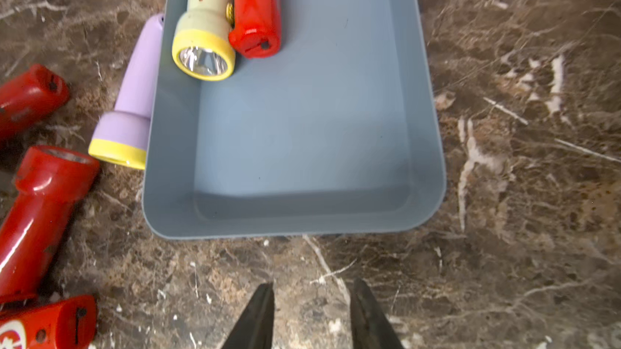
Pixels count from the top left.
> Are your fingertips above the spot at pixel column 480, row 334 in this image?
Yes.
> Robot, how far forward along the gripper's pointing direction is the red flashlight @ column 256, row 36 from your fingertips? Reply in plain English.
Ignoring sideways offset, the red flashlight @ column 256, row 36 is ahead of the fingertips along the gripper's axis by 0.141 m.
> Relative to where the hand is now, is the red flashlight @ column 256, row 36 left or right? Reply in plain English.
To bring the tool in line with the red flashlight @ column 256, row 36, nudge it left.
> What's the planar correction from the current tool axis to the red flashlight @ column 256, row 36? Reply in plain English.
To line the gripper up with the red flashlight @ column 256, row 36 in its own frame, it should move 0.042 m left and 0.078 m up.
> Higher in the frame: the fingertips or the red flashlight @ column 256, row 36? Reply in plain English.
The red flashlight @ column 256, row 36 is higher in the frame.
